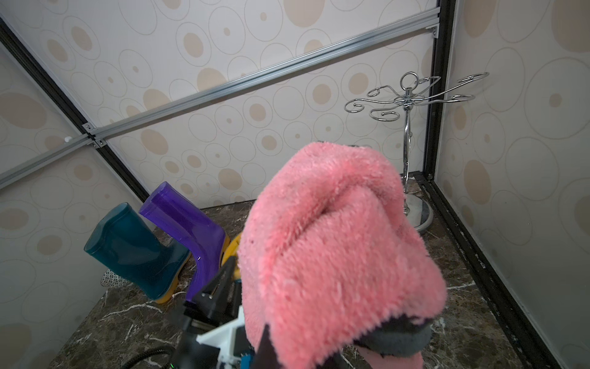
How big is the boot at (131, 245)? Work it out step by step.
Physical span ≈ 26.4 cm
Edge pixels: (99, 222), (177, 279)
Span in the image = √((177 − 99)² + (279 − 222)²) = 97 px
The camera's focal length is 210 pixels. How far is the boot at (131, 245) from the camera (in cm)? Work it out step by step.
Depth = focal length × physical span / span in the image = 210 × 26.4 / 97 = 57.2 cm
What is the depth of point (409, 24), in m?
0.505
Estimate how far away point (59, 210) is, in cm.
69.3
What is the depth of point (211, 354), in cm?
25.6
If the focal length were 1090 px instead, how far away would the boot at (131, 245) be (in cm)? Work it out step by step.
Depth = focal length × physical span / span in the image = 1090 × 26.4 / 97 = 296.7 cm
